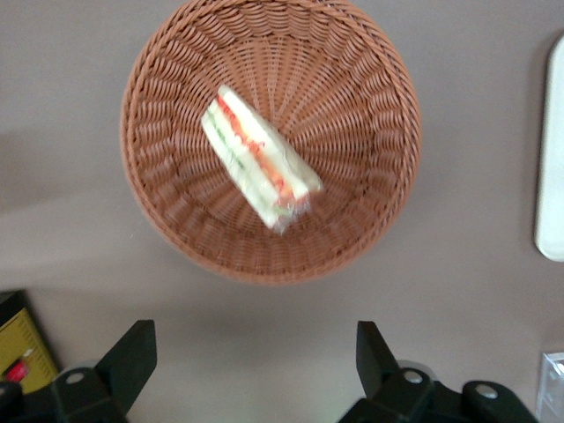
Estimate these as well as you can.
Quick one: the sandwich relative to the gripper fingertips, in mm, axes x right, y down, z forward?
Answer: (-11, -92, 126)
